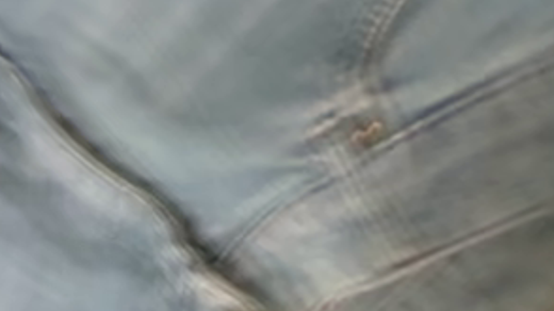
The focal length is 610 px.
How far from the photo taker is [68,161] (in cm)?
27.1

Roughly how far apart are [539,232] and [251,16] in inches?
4.95

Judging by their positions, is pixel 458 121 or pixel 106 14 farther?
pixel 106 14

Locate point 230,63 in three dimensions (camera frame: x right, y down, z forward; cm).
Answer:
(-1.6, -3.4, 23.1)

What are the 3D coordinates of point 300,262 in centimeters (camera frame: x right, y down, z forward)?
(1.0, 4.0, 23.0)

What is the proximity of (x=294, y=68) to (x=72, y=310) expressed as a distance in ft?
0.502

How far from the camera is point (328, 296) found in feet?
0.744

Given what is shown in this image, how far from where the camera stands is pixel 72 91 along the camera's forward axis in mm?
266

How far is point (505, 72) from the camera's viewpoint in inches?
7.42

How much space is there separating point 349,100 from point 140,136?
90mm

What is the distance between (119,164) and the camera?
0.261m

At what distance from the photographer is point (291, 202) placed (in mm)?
228

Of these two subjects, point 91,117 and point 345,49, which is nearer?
point 345,49

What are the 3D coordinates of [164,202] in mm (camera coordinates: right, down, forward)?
(-44, 19, 254)

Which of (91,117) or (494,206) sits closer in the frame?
(494,206)

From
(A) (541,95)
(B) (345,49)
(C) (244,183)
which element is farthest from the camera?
(C) (244,183)

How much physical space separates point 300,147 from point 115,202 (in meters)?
0.087

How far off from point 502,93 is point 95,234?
0.177 metres

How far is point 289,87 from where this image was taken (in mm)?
222

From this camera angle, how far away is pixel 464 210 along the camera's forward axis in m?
0.201

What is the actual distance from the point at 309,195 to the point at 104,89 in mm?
98

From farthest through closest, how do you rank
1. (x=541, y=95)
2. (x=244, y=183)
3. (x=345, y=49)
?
(x=244, y=183) → (x=345, y=49) → (x=541, y=95)

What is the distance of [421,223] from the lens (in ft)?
0.680
